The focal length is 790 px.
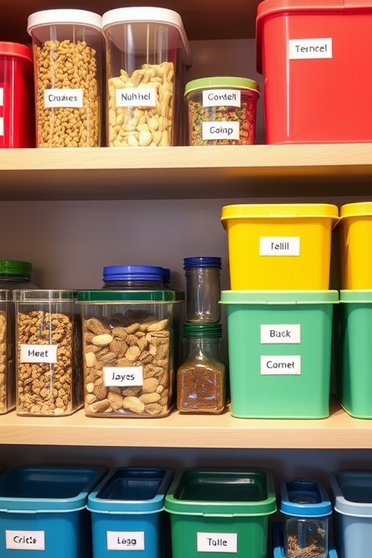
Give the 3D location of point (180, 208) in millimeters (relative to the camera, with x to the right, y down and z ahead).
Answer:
(-13, -155, 1807)

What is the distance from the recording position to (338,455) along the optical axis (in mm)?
1766

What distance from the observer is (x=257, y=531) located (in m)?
1.39

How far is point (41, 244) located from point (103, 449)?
1.63 feet

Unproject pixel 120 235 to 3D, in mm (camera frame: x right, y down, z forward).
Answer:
(-149, -98, 1822)

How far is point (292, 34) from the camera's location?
1424 millimetres

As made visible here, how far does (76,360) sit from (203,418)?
0.93 ft

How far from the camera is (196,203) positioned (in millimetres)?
1812

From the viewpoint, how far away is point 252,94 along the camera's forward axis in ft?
4.84

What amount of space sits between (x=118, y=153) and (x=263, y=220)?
279 millimetres

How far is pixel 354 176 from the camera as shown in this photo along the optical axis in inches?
60.2

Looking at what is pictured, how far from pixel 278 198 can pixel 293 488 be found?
0.64 metres

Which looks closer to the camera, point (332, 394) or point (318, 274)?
point (318, 274)

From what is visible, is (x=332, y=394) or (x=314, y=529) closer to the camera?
(x=314, y=529)

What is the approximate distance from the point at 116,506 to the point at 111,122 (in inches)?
27.3

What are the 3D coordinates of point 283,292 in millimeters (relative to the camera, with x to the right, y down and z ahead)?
(171, 25, 1399)

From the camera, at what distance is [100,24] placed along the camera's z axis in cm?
147

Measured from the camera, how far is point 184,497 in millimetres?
1591

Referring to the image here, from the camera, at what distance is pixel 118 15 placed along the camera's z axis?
1.43 metres

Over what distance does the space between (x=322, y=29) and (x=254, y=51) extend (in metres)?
0.43

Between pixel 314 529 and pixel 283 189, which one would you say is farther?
pixel 283 189
